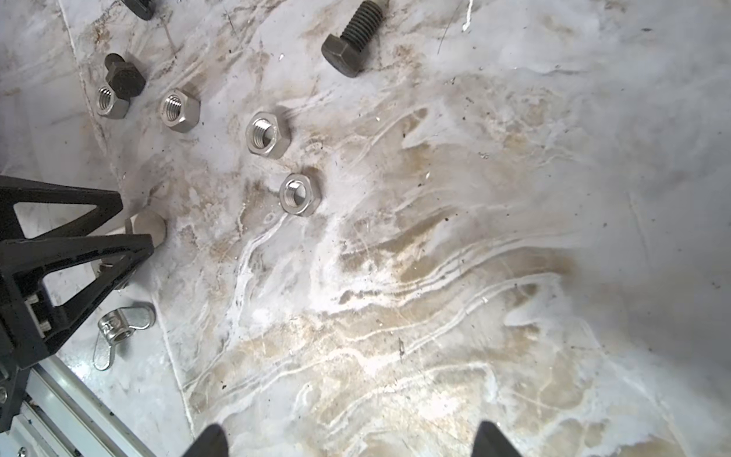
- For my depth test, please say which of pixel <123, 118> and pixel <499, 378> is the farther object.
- Pixel <123, 118>
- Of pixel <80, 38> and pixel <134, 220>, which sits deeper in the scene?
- Pixel <80, 38>
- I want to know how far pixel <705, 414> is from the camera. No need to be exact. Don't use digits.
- One hundred fifty-five millimetres
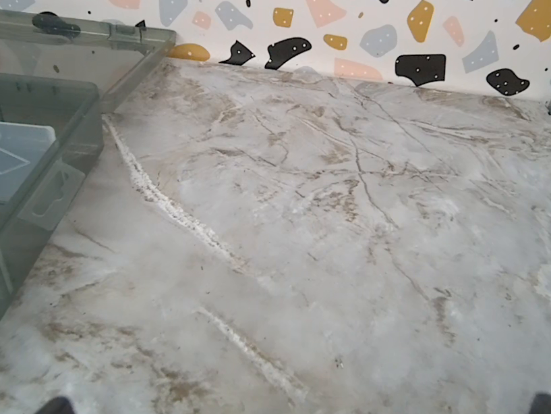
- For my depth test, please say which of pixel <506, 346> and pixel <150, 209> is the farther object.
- Pixel <150, 209>
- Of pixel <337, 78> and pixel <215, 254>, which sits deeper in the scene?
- Pixel <337, 78>
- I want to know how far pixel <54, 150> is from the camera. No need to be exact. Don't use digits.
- Two hundred forty-seven millimetres
